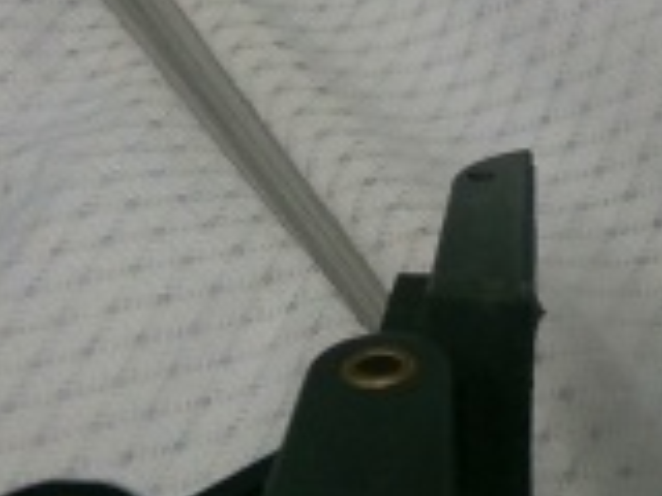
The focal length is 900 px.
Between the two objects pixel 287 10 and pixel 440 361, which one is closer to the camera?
pixel 440 361

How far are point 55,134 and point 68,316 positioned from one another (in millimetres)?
36

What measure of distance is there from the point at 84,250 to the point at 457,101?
0.069m

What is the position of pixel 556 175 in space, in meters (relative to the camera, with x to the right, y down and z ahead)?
(0.039, -0.012, 0.152)

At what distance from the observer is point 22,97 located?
182 mm

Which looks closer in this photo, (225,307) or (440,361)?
(440,361)

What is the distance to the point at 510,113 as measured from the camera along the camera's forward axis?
15.9cm

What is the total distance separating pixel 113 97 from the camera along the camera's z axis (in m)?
0.178

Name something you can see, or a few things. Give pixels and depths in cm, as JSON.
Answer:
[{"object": "zipper", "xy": [138, 22], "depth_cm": 18.4}]

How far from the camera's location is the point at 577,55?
0.159 metres

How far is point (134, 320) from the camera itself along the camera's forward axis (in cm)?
15.9

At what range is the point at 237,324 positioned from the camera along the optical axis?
15.6cm

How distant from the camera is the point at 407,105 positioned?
0.544 ft

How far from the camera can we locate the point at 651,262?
14.2 centimetres

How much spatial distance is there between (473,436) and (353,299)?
7.8 cm

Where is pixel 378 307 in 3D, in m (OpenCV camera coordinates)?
(0.008, 0.010, 0.149)

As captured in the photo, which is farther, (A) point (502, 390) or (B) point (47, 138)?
(B) point (47, 138)

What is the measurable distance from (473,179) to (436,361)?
0.100ft
